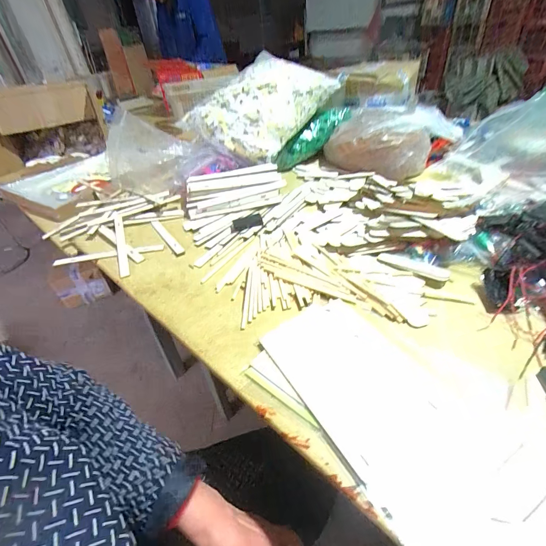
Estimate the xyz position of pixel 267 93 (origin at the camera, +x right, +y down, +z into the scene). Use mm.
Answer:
(-13, -420, 708)

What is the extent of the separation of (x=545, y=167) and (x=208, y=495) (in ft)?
2.575

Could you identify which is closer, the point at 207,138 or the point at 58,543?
the point at 58,543

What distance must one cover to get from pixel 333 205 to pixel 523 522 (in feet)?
1.707

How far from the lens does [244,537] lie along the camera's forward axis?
33.6 centimetres

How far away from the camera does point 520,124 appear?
0.694m

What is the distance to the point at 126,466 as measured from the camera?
31.8 centimetres

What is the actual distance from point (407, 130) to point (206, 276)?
1.917ft

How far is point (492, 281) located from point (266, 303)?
31.1cm

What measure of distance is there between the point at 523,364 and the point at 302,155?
663 mm

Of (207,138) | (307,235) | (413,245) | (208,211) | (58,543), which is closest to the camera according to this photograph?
(58,543)

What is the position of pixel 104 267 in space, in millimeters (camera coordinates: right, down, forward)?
(-302, -10, 545)

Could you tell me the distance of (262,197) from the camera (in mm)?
651

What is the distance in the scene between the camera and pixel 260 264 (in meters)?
0.498

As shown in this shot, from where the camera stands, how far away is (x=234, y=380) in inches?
13.73

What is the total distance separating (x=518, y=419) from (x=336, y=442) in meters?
0.174

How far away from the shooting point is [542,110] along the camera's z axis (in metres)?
0.662

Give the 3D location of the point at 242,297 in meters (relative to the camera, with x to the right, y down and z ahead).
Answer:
(-0.045, 0.036, 0.457)

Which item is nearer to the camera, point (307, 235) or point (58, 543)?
point (58, 543)

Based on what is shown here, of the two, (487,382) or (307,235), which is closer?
(487,382)

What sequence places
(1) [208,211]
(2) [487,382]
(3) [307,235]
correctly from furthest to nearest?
(1) [208,211] → (3) [307,235] → (2) [487,382]

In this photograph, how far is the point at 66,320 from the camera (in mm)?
1495

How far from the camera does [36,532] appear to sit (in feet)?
0.550
